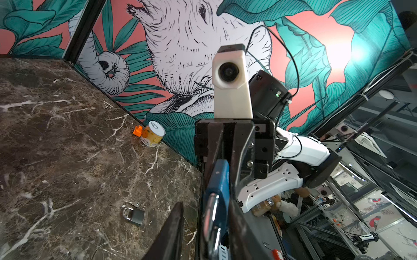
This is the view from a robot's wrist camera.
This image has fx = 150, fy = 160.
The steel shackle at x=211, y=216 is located 1 cm from the end effector's fingertips.
